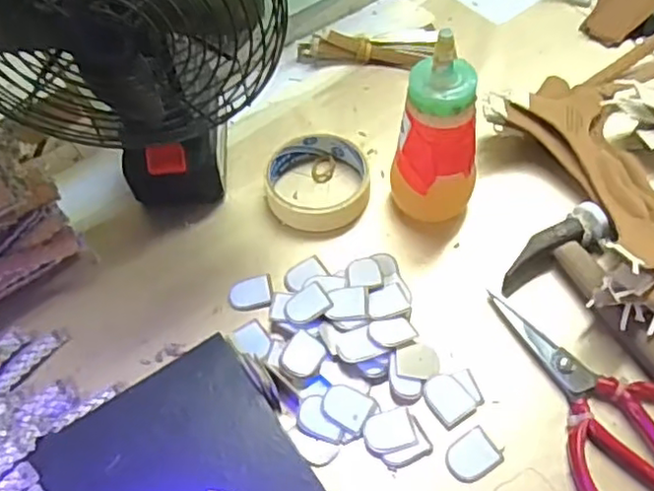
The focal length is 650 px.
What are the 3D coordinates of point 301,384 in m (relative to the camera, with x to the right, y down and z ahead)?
(-0.017, 0.094, 0.443)

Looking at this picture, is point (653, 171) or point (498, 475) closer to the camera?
point (498, 475)

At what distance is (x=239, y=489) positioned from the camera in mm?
390

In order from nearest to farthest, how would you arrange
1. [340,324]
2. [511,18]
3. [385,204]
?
[340,324], [385,204], [511,18]

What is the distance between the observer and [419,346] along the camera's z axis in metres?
0.45

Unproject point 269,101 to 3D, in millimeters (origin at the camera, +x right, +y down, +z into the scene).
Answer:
(-54, -135, 612)

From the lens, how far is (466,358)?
452mm

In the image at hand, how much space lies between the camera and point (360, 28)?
0.66 meters

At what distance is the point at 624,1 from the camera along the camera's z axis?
2.140 ft

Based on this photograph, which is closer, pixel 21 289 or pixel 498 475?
pixel 498 475

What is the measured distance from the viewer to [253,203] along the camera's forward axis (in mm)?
544

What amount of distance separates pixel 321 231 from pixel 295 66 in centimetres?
19.8

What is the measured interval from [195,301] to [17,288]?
13.4 centimetres

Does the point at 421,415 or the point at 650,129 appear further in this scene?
the point at 650,129

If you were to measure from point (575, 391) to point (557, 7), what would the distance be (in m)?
0.42

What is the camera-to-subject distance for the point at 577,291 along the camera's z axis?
18.61 inches

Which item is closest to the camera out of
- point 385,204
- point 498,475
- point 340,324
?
point 498,475

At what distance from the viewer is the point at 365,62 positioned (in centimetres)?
63.1

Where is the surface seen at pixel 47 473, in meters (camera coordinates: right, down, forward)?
(-0.170, 0.139, 0.399)

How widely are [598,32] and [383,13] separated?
21.3 cm

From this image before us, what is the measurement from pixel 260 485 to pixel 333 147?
11.18 inches

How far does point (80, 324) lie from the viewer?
1.602ft

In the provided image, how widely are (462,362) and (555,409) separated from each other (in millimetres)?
66
